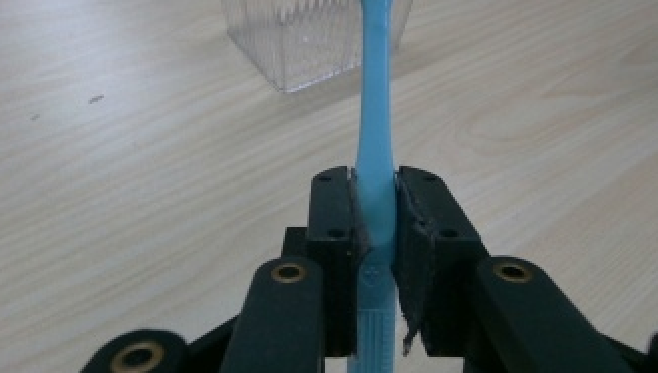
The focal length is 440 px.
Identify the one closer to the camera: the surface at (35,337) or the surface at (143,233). the surface at (35,337)
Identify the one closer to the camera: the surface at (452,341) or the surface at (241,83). the surface at (452,341)
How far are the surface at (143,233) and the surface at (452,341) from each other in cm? They're about 17.1cm apart.
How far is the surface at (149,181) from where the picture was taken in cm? Depth: 22.6cm.
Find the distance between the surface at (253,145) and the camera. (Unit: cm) Around 24.5cm.
